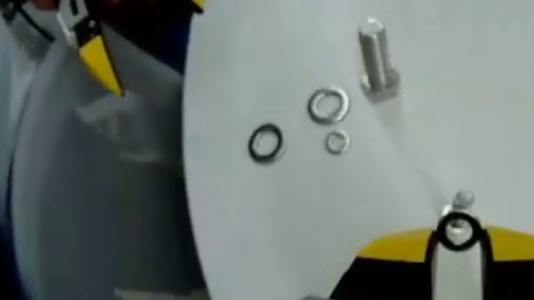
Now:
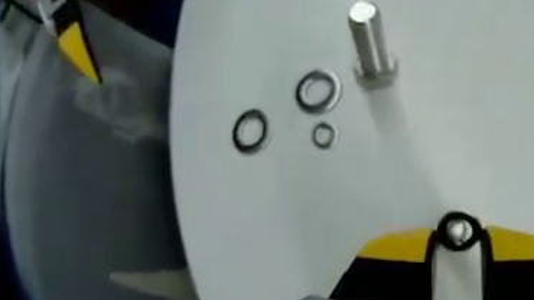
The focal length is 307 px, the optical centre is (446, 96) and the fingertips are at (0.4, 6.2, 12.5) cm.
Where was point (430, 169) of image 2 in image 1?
[435, 167]
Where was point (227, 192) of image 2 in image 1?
[243, 200]
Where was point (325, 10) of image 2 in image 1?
[328, 34]
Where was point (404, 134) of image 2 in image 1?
[409, 141]
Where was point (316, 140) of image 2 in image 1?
[329, 147]
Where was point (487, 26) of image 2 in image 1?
[476, 42]
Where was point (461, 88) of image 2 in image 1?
[457, 96]
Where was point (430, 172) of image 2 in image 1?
[435, 175]
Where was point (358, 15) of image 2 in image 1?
[367, 29]
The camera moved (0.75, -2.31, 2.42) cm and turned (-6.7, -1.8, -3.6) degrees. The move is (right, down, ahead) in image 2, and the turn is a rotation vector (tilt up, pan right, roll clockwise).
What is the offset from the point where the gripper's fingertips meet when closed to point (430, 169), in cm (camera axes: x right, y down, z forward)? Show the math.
In image 1: (435, 167)
Lens distortion: small
With the camera's turn undone = (435, 167) rotated by (6.7, 1.8, 3.6) degrees = (442, 129)
Disparity in y = 129 − 169 = -40 px
Pixels from centre = 129 − 96 = 33 px
Depth = (focal length × move down − pixels from centre × move ahead) ÷ disparity = (307 × (-2.31) − 33 × 2.42) ÷ (-40) = (-709.17 − 79.86) ÷ (-40) = -789.03 ÷ (-40) = 19.7 cm
Right of the camera = (x − centre x) × depth ÷ focal length = (430 − 446) × 19.7 ÷ 307 = -1.0 cm
Down from the camera = (y − centre y) × depth ÷ focal length = (169 − 96) × 19.7 ÷ 307 = 4.7 cm
From the fingertips = (right, down, depth) − fingertips = (-1.0, 4.7, 19.7) − (0.4, 6.2, 12.5) = (-1.4, -1.5, 7.2) cm
Would the fingertips close on that exact spot? no
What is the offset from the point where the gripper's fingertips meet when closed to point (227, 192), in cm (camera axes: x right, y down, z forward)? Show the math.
In image 1: (243, 200)
Lens distortion: too large to triangulate
Depth ≈ 17.4 cm
Right of the camera ≈ -16.1 cm
Down from the camera ≈ 7.1 cm
From the fingertips = (right, down, depth) − fingertips = (-16.1, 7.1, 17.4) − (0.4, 6.2, 12.5) = (-16.5, 0.9, 4.9) cm
Would the fingertips close on that exact spot? no
